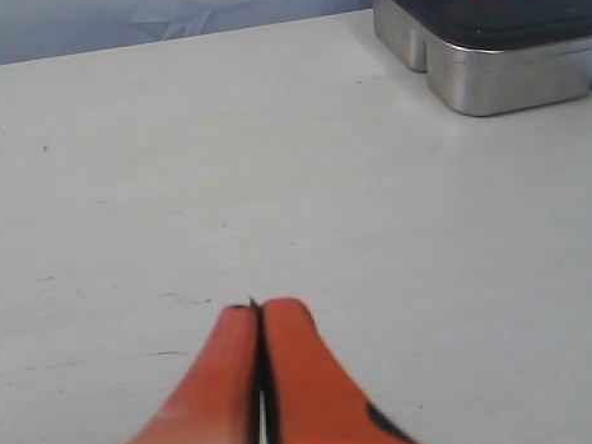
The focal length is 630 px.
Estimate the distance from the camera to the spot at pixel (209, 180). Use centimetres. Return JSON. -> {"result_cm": 46.8}
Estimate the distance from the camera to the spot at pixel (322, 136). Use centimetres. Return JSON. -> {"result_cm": 51.1}
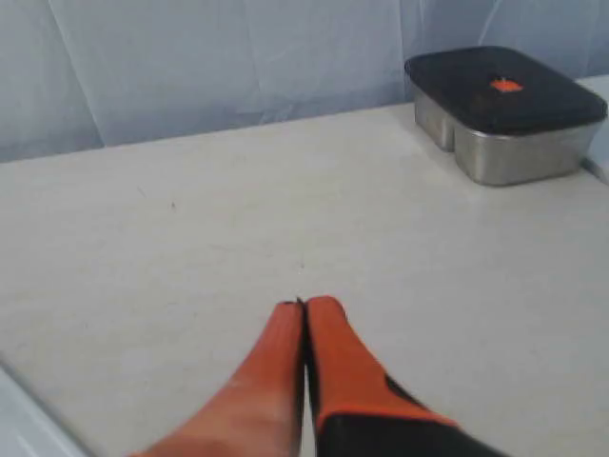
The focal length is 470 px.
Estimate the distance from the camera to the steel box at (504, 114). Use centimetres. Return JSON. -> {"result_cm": 48.8}
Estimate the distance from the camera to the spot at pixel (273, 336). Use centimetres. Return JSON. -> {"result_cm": 9.6}
